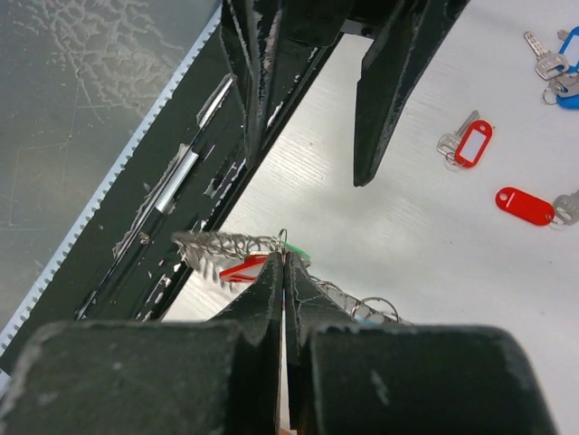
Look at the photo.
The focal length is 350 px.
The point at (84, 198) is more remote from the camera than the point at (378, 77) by 21 cm.
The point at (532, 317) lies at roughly 29 cm from the camera.
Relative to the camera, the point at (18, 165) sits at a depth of 39 cm.
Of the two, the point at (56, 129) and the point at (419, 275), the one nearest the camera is the point at (419, 275).
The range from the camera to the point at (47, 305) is 35 cm.
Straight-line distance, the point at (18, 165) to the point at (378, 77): 42 cm.
